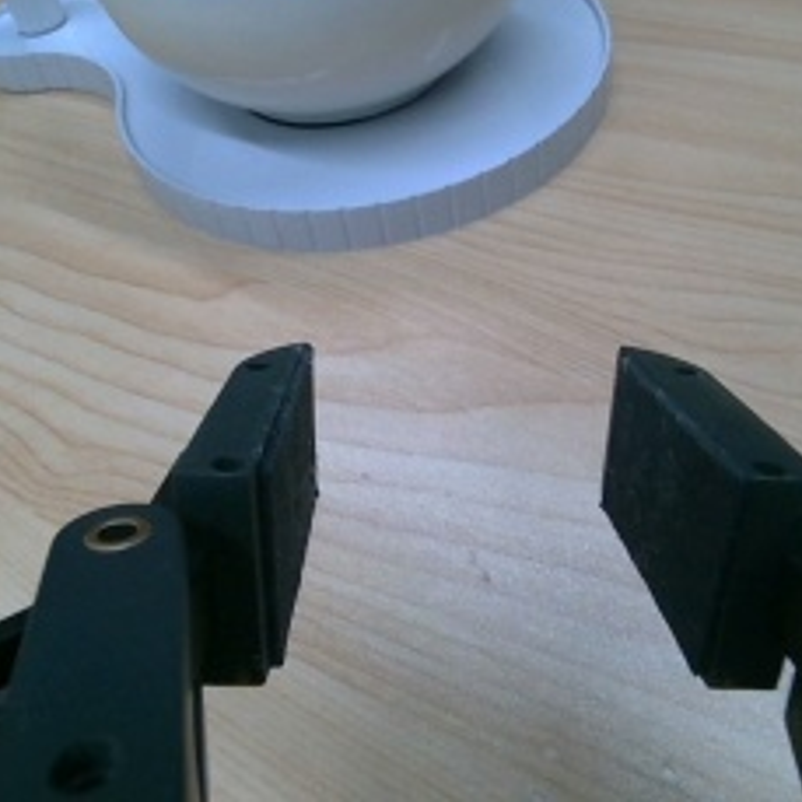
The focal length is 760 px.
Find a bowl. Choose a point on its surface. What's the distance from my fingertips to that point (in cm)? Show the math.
Where the fingertips would meet: at (461, 425), depth: about 11.2 cm
Bowl: at (313, 50), depth: about 19.0 cm
Ahead = object depth - fingertip depth = 19.0 - 11.2 = 7.8 cm
Right of the fingertips: about -3.1 cm
Down from the fingertips: about -8.9 cm
Straight-line distance = sqrt(ahead^2 + right^2 + down^2) = sqrt(7.8^2 + (-3.1)^2 + (-8.9)^2) = 12.2 cm
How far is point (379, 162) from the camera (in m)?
0.219
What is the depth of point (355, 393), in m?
0.188
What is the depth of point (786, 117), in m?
0.230
